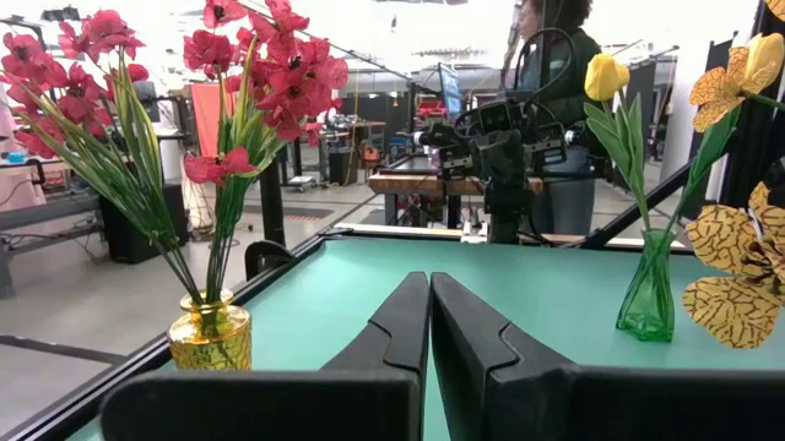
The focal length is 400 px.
Looking at the yellow tulip near (606, 72) and the yellow vase near (209, 335), the one further back is the yellow tulip.
The real-world width of the yellow tulip near (606, 72) is close to 4.1 centimetres.
